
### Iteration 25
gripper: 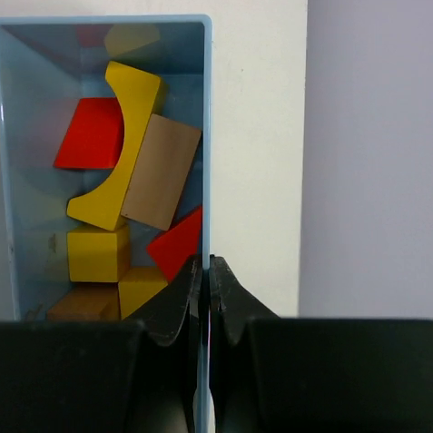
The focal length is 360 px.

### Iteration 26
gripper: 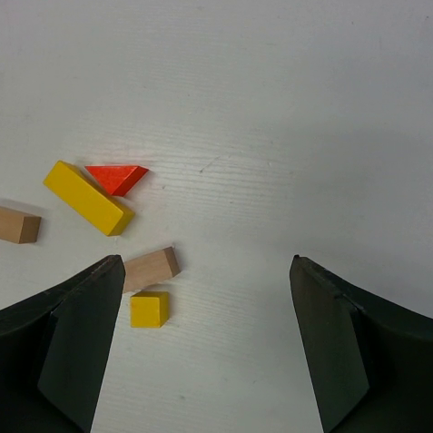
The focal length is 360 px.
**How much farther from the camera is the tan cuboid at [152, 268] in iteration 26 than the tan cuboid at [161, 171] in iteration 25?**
118 mm

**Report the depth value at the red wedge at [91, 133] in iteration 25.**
166 mm

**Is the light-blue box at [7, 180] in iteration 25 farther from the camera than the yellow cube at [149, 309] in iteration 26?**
no

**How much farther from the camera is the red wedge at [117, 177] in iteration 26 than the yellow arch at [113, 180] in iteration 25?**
123 mm

